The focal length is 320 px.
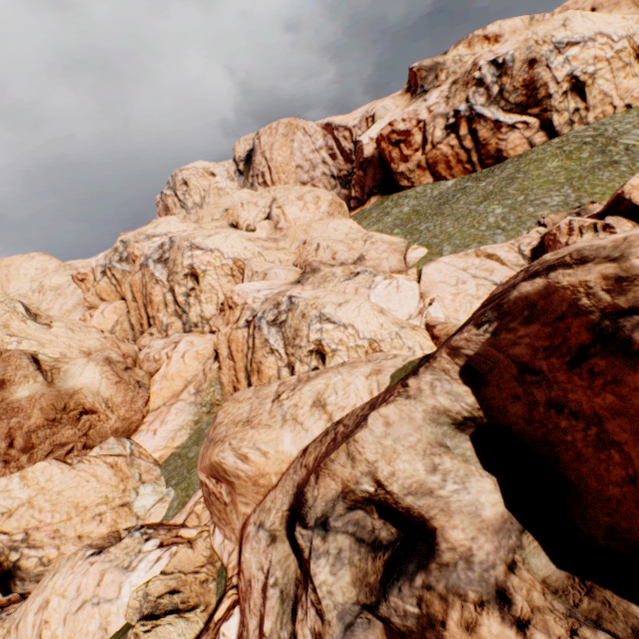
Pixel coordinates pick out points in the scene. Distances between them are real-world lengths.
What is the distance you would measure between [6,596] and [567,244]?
3807cm

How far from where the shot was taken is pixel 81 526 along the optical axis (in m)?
17.9

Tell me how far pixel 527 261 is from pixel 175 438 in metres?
32.3

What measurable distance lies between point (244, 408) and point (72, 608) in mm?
10070

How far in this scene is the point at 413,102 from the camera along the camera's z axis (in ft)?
207

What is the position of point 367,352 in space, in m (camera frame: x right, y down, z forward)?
(3.43, 2.37, 22.62)

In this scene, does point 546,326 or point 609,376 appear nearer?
point 609,376

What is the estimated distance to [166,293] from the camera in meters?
42.2

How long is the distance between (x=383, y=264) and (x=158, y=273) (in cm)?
3004

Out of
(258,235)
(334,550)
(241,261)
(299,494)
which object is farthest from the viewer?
(258,235)

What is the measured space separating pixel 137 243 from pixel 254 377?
42.3 meters

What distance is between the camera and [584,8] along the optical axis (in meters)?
50.7

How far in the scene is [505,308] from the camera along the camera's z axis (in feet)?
11.0

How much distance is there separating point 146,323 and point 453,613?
5031cm

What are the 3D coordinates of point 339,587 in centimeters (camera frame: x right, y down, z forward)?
(22, 289, 344)

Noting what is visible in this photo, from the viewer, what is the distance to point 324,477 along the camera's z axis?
3941 millimetres

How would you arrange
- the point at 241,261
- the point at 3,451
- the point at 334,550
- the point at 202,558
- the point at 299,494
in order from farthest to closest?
the point at 241,261, the point at 3,451, the point at 202,558, the point at 299,494, the point at 334,550

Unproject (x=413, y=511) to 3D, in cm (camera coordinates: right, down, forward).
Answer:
(94, 191, 318)

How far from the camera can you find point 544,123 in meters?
41.8

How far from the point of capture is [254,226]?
187 feet

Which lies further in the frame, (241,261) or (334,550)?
(241,261)

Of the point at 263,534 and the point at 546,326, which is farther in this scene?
the point at 263,534

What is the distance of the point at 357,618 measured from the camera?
10.7ft
